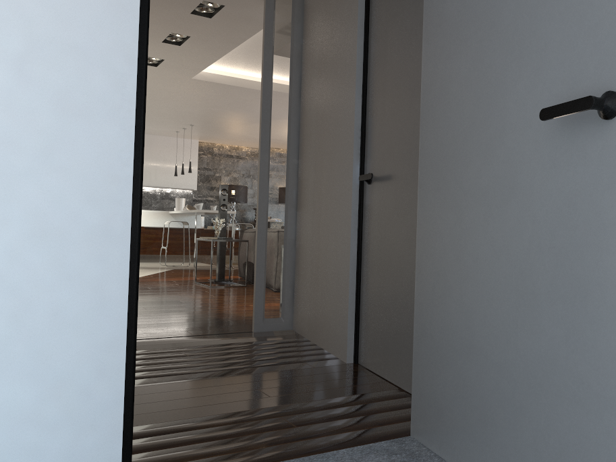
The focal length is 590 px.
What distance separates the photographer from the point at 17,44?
55.7 inches

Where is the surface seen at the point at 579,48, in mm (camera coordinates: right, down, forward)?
(604, -409, 1261)

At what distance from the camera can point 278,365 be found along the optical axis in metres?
3.04

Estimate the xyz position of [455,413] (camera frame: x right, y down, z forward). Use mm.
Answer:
(432, 538, 1720)

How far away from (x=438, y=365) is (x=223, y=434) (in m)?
0.76

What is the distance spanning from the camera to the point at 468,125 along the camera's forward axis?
169 cm

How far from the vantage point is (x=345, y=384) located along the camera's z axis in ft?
8.81

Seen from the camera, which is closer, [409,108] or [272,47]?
[409,108]

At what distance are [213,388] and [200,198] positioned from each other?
34.7 ft

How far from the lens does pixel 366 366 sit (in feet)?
9.80

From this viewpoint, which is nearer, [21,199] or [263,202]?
[21,199]

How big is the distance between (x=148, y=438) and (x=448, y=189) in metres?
1.25

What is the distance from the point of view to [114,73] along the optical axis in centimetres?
151

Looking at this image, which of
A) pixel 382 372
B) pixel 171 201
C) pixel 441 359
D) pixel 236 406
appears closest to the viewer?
pixel 441 359

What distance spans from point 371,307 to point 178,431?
1206 mm

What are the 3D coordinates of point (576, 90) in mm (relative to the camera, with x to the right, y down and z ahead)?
(600, -316, 1266)

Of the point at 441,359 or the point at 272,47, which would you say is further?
the point at 272,47

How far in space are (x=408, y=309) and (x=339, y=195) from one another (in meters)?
0.96

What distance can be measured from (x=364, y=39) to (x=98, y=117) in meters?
1.95

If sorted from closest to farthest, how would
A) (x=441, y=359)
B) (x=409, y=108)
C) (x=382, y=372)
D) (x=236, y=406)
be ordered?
(x=441, y=359)
(x=236, y=406)
(x=409, y=108)
(x=382, y=372)

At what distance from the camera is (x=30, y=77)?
4.68 feet

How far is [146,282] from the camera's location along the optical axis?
7508 mm

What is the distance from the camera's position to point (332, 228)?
3.40 meters
